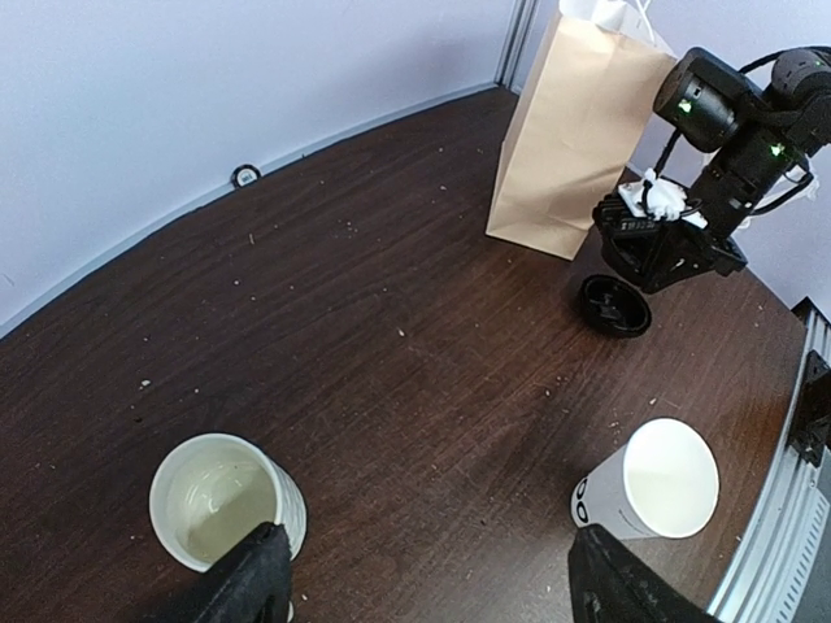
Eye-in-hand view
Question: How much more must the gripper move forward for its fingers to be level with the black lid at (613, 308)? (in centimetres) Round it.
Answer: 37 cm

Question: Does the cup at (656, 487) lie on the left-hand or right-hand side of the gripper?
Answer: right

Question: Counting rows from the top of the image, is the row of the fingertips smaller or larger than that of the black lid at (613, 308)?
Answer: larger

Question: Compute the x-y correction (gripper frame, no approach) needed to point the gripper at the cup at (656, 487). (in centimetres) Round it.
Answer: 18 cm right, 15 cm down

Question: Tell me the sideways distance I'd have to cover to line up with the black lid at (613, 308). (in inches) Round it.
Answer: 8 in right

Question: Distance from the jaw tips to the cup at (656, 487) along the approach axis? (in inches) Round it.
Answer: 6 in

